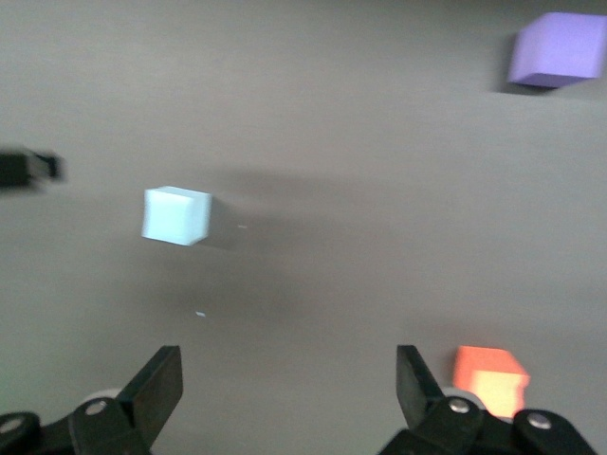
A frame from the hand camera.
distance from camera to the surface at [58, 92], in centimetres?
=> about 49.9cm
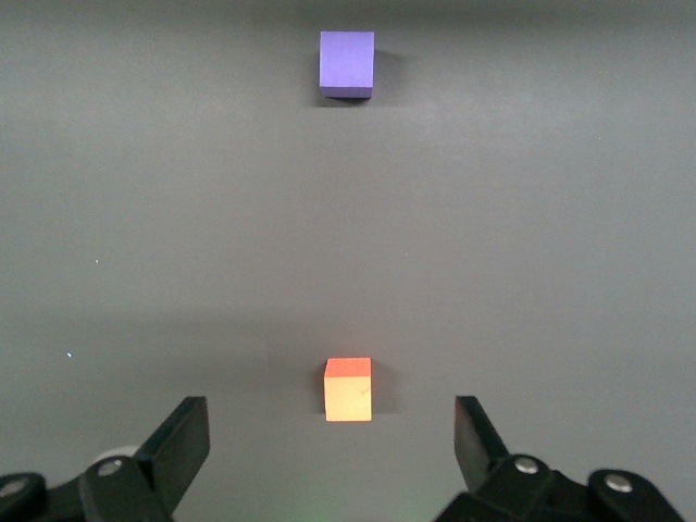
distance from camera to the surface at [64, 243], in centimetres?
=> about 58.5cm
